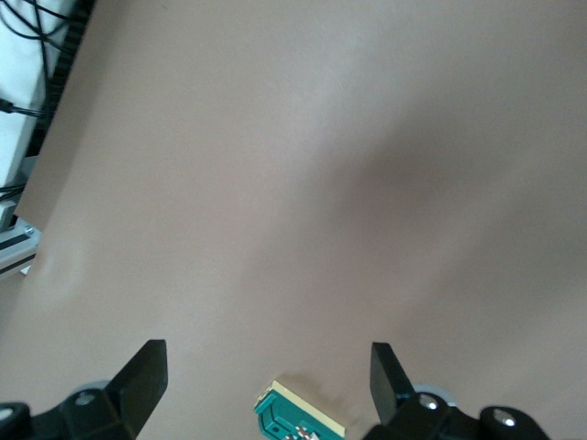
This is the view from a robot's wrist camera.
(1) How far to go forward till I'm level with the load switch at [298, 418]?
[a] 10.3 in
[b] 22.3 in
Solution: a
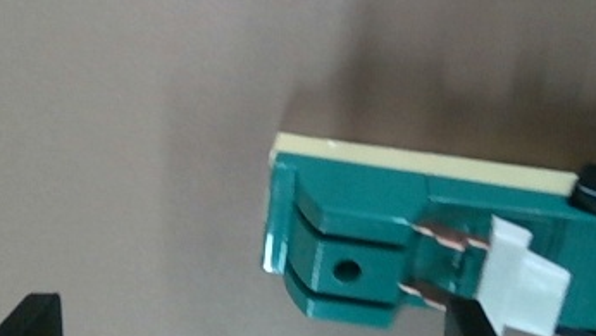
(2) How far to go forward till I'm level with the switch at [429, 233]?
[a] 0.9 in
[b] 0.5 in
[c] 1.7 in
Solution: c
